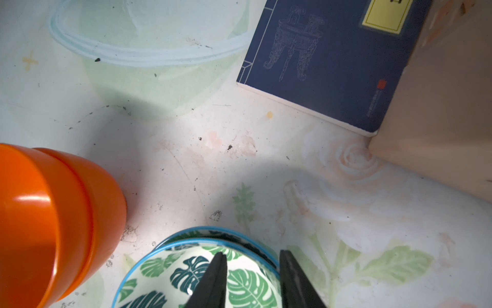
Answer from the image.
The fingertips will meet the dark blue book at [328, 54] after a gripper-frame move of 2.8 in to the right, 3.8 in up and 4.6 in forward.
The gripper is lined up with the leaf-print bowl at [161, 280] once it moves 2.7 in to the left and 1.9 in down.
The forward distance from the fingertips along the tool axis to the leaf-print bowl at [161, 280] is 0.7 in.
